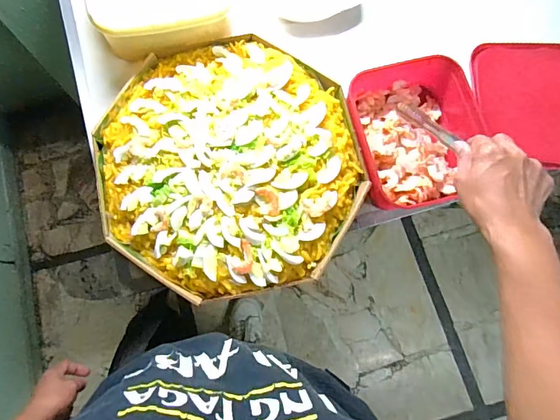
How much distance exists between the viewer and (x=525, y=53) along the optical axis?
0.673 meters

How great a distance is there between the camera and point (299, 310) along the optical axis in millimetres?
1278

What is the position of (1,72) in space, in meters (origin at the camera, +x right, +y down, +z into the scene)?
(-0.883, -0.435, 1.167)

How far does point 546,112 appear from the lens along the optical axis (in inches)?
25.65

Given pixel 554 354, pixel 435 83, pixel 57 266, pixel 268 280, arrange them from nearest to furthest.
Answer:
pixel 554 354 < pixel 268 280 < pixel 435 83 < pixel 57 266

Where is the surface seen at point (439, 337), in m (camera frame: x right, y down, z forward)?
(0.436, 0.351, 1.288)

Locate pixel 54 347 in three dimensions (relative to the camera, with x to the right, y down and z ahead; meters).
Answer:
(-0.665, 0.400, 1.176)

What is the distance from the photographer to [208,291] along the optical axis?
0.539 m

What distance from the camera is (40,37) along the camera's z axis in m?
0.725

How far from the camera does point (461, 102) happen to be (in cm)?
60.6

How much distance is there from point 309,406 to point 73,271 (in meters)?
1.170

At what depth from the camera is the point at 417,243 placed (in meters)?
1.367

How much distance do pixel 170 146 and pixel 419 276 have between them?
999 mm

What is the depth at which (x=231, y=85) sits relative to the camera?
1.845ft

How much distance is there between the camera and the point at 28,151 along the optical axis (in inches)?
50.50

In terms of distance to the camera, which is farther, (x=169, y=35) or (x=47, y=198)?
(x=47, y=198)

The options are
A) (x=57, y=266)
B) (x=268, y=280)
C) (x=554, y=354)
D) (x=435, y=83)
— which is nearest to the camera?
(x=554, y=354)

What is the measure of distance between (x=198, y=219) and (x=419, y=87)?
38.7cm

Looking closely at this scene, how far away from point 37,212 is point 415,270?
46.99 inches

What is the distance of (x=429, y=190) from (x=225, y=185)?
0.274 meters

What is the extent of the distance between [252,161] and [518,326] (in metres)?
0.326

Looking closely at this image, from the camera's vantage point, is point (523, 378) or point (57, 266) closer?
point (523, 378)

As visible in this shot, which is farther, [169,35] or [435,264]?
[435,264]
